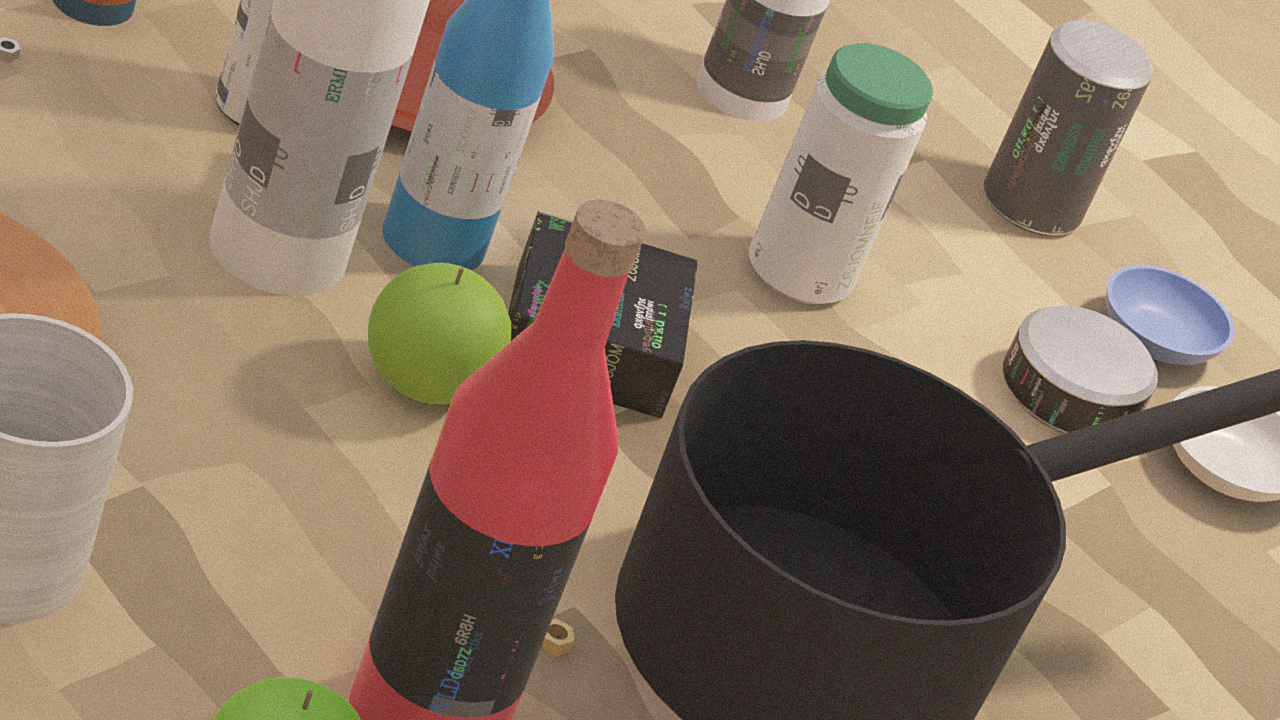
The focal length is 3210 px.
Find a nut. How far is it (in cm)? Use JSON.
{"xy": [561, 634], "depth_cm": 157.4}
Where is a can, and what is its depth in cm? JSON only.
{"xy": [1067, 127], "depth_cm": 192.8}
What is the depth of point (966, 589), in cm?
166.0
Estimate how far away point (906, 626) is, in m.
1.486
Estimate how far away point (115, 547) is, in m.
1.532
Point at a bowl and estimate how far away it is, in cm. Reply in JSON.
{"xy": [1169, 314], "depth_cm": 194.8}
